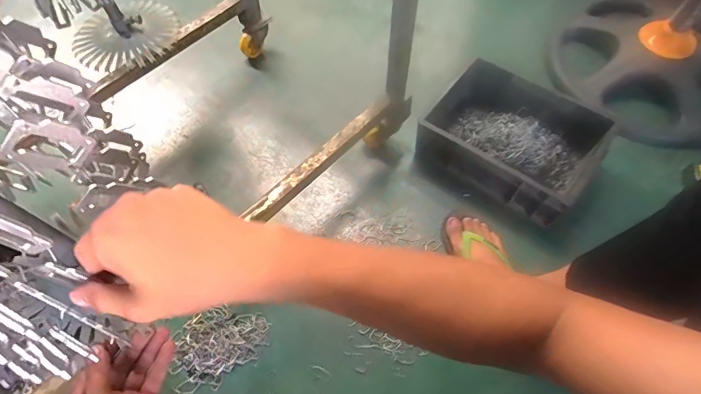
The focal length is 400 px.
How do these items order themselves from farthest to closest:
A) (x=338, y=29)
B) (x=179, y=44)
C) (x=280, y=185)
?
(x=338, y=29), (x=179, y=44), (x=280, y=185)

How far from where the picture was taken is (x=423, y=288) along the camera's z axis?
29.3cm

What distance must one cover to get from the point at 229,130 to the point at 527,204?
2.312 ft

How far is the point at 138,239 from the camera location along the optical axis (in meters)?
0.251

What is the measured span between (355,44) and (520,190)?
79.4cm

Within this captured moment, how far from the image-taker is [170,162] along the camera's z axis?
0.950 m

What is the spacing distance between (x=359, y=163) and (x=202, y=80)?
0.506m

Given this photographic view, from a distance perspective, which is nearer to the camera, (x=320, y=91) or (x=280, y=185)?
(x=280, y=185)

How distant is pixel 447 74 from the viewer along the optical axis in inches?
45.66

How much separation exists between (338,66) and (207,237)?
1230mm

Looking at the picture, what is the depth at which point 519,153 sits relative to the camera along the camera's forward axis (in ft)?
2.800

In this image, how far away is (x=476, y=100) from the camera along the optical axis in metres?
1.015

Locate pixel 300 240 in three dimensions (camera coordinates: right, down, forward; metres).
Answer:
(-0.035, 0.030, 0.282)

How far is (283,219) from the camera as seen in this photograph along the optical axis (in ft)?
2.858

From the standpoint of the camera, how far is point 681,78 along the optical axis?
3.332 ft

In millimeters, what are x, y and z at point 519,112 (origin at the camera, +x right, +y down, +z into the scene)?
(402, -201, 960)

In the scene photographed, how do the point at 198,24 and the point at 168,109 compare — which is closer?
the point at 198,24

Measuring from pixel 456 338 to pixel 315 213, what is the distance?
594 millimetres

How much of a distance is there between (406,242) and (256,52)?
66.8 cm

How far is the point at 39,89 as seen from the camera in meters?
0.272

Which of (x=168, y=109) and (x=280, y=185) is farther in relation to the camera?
(x=168, y=109)

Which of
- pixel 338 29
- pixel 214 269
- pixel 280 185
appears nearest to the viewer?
pixel 214 269

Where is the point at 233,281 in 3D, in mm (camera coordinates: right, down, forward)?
(-77, 55, 266)
